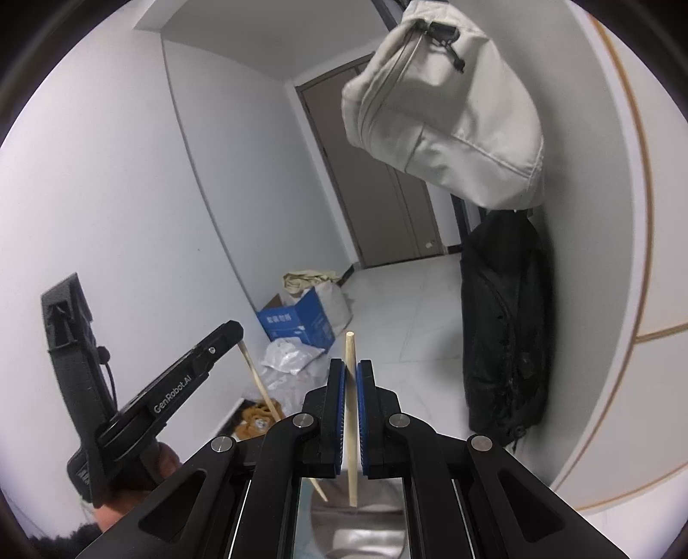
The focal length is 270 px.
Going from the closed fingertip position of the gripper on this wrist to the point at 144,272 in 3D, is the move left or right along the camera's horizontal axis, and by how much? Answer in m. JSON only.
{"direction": "left", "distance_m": 0.885}

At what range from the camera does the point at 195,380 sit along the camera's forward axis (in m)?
0.134

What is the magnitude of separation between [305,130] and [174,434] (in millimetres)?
2564

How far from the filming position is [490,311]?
321 mm

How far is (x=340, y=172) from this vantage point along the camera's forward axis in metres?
2.327

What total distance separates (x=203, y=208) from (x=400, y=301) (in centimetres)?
139.9

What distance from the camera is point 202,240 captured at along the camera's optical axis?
117.4cm

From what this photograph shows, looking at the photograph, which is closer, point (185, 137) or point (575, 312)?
point (575, 312)

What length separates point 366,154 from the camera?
2.156 meters

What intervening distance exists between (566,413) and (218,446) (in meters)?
0.405

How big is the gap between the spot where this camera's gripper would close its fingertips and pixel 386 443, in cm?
5.8

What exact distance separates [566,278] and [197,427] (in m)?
1.386

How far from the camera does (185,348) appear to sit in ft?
3.368

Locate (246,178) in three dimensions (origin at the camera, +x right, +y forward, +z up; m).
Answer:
(-0.683, 1.493, 0.777)

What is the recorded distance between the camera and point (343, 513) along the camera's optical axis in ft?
0.707

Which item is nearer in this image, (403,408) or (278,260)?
(403,408)

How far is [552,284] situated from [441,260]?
2.040 metres

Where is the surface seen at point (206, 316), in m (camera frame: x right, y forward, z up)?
(-0.712, 1.152, -0.088)

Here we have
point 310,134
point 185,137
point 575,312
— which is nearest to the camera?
point 575,312

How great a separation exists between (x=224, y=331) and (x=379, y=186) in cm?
236.4

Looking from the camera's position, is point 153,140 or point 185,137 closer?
point 153,140

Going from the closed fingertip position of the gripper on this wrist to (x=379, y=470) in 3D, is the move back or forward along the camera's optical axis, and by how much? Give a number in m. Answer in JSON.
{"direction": "back", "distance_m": 0.065}

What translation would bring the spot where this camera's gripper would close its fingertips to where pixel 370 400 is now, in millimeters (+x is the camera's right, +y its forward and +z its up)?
(5, -41, 1)

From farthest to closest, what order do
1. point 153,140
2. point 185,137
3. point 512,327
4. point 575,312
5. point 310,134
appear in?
point 310,134, point 185,137, point 153,140, point 512,327, point 575,312

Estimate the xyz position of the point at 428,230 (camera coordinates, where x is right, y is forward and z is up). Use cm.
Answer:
(70.7, 234.5, 63.5)

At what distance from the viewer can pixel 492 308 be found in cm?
31.9

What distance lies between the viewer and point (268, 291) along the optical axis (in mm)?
1585
